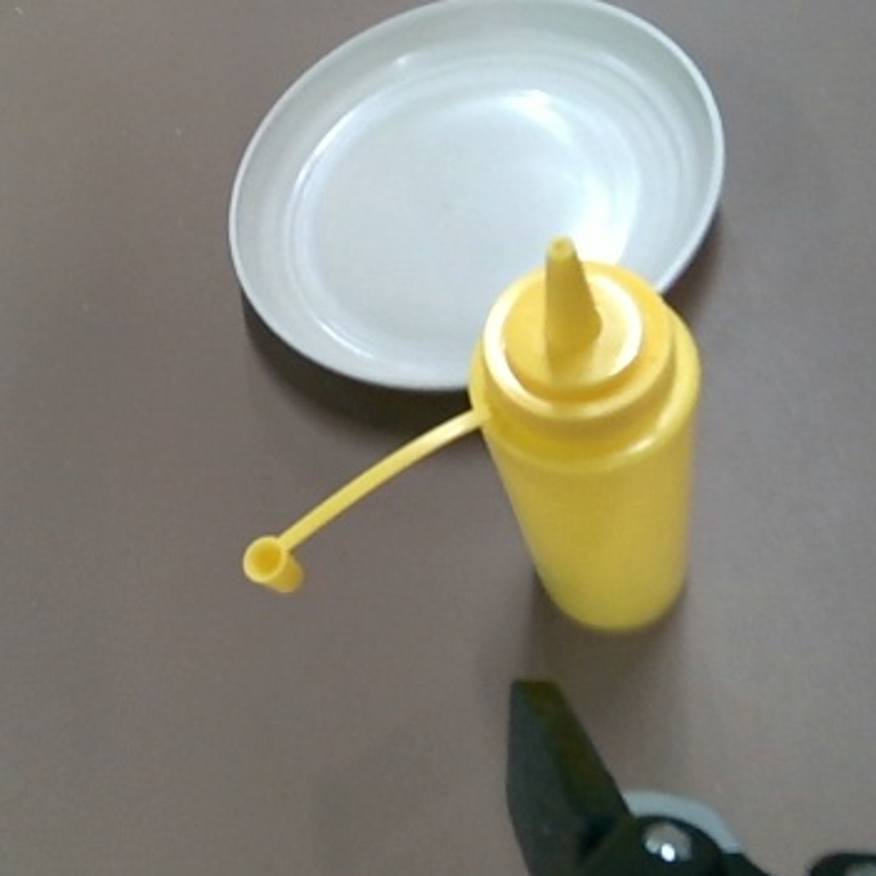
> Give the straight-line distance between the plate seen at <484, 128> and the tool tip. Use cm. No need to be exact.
Approximately 31 cm
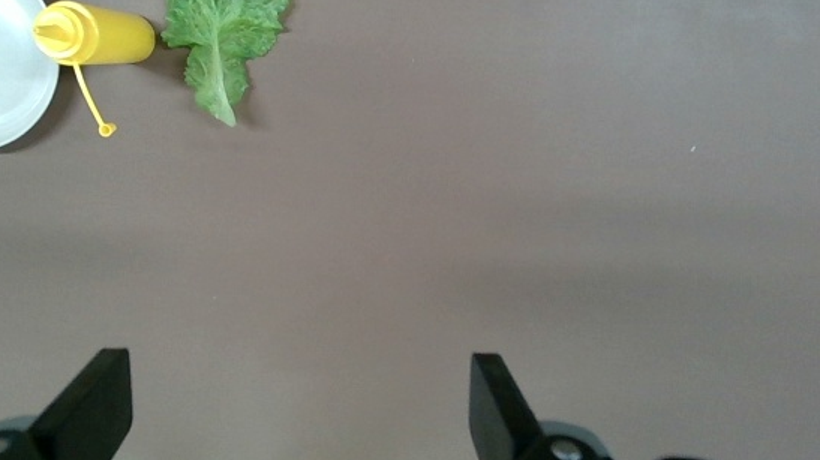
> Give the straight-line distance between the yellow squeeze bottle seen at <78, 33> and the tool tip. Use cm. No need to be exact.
Approximately 35 cm
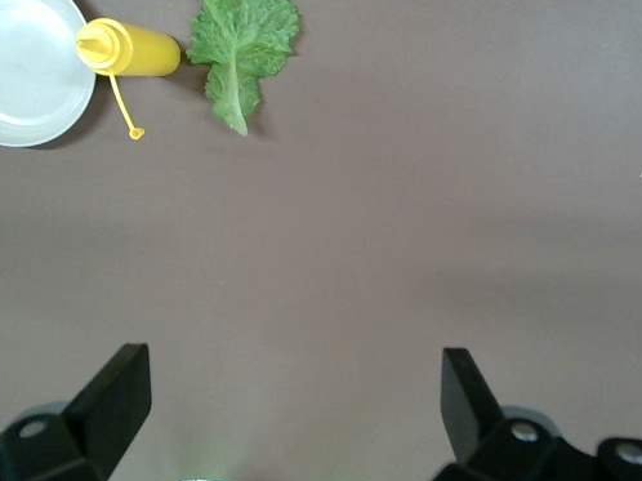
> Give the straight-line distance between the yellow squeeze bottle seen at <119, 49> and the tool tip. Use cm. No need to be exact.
Approximately 35 cm
